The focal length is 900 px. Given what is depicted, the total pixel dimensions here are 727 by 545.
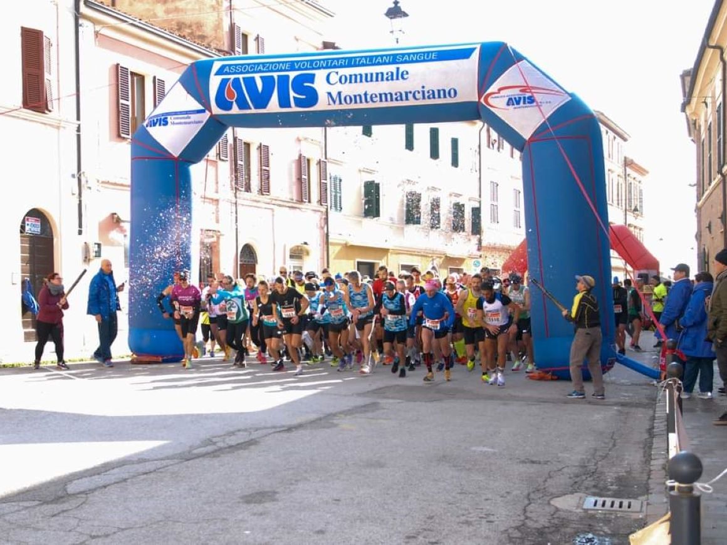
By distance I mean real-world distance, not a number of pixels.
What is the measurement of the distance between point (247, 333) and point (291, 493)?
1224cm

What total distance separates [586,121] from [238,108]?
5569 mm

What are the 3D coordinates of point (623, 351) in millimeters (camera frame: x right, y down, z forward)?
(5393, 1629, 18741)

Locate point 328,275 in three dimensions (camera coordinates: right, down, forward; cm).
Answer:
(-63, 5, 1601)

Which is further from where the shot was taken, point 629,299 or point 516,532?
point 629,299

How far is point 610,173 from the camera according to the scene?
64978mm

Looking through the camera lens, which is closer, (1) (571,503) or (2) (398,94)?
(1) (571,503)

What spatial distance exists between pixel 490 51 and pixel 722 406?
606cm

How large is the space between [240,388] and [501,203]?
37645mm

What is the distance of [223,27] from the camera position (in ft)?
88.3

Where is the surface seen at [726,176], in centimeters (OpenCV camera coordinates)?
(898, -238, 2240)

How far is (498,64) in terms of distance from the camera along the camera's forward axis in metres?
13.1

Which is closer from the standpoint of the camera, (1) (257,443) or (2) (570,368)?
(1) (257,443)

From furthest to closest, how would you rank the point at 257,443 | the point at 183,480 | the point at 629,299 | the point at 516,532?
the point at 629,299, the point at 257,443, the point at 183,480, the point at 516,532

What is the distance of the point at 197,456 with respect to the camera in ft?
23.4

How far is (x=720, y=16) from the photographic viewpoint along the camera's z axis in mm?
21043

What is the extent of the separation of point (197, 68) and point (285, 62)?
163 centimetres

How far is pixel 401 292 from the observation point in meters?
14.7

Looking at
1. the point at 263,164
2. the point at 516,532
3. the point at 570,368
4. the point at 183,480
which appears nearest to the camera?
the point at 516,532

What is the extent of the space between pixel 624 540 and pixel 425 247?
112 ft

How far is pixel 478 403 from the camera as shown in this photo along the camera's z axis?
35.1 ft

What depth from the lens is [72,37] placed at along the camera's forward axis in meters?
20.8

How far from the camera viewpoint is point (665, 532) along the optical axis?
392cm
